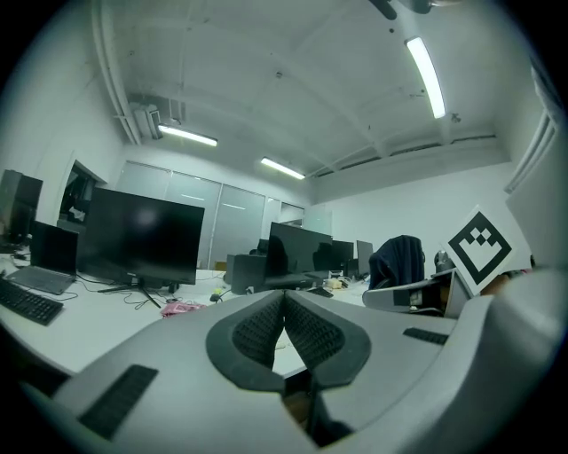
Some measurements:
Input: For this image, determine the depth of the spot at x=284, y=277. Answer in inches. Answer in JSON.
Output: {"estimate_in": 31.7}
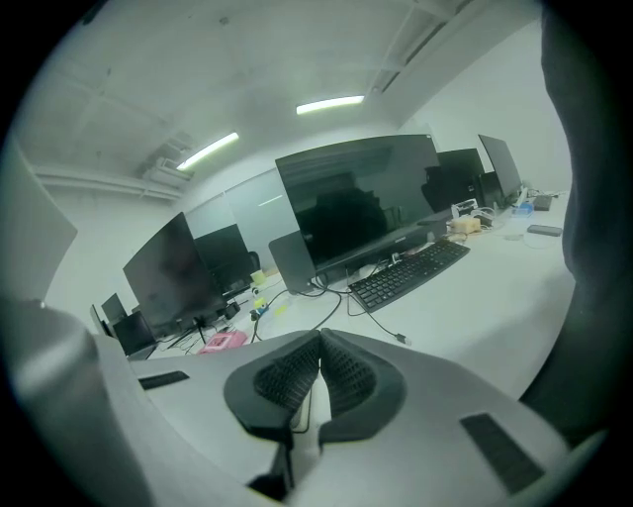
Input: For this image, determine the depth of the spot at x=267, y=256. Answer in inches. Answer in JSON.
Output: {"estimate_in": 124.0}
